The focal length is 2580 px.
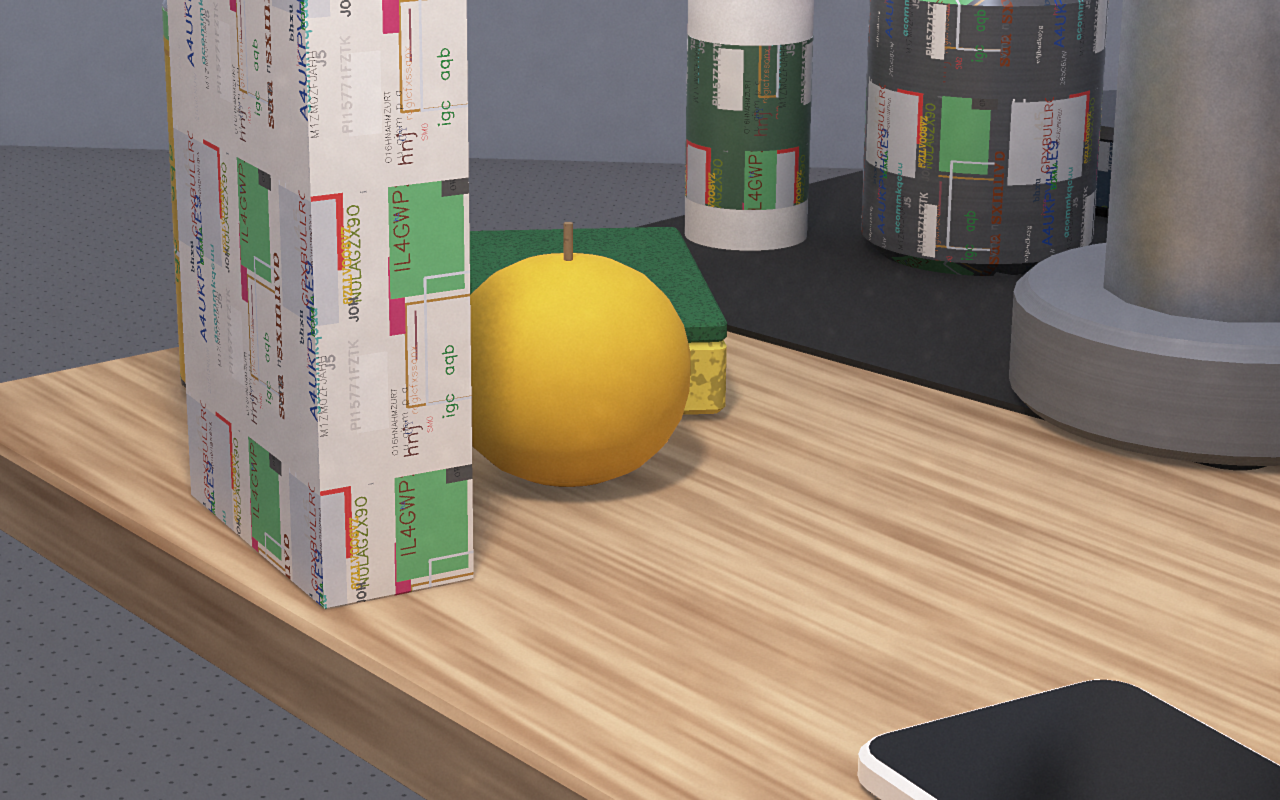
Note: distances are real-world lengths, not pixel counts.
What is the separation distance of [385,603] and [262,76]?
130 mm

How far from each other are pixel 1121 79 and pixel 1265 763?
268mm

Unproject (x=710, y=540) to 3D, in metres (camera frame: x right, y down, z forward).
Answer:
(0.018, 0.036, 0.668)

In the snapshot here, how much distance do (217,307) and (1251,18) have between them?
28.9cm

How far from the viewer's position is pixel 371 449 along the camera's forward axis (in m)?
0.61

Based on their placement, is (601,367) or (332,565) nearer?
(332,565)

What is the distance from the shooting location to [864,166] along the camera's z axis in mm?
925

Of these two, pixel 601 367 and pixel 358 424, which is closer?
pixel 358 424

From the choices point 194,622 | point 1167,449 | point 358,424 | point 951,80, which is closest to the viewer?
point 358,424

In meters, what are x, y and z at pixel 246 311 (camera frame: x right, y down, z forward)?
(-0.097, -0.022, 0.636)

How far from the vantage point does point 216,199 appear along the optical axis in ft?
2.11

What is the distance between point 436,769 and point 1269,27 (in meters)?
0.31

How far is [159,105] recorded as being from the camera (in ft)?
13.47

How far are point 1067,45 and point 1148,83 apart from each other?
0.16m

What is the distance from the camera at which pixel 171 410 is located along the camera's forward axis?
763 mm

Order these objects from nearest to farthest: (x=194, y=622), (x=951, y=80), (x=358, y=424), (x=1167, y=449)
1. (x=358, y=424)
2. (x=194, y=622)
3. (x=1167, y=449)
4. (x=951, y=80)

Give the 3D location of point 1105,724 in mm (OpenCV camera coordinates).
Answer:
(98, 69, 546)

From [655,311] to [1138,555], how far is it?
141 mm

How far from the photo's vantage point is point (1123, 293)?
748 millimetres

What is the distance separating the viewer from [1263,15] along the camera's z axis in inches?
27.61

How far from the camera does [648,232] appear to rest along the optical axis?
2.771 feet

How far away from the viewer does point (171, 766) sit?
205.3cm

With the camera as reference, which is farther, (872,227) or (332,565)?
(872,227)
